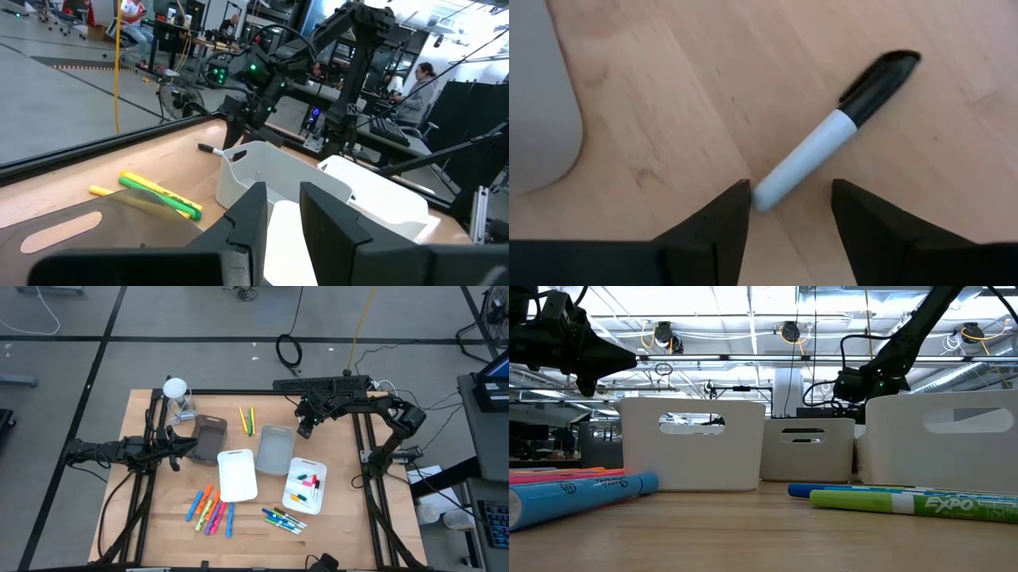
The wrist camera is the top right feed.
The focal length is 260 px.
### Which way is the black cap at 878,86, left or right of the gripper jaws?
right

